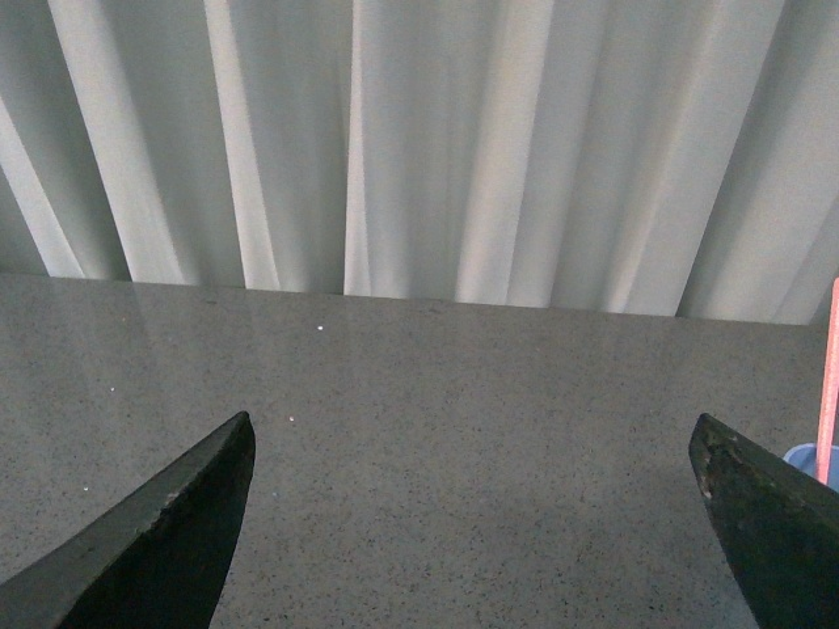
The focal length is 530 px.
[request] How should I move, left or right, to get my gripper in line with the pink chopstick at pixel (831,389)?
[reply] Looks like right.
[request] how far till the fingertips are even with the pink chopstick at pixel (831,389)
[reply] About 6.5 in along the axis.
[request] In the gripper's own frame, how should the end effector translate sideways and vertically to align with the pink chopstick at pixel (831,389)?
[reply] You'd move 9.1 in to the right and 4.6 in down.
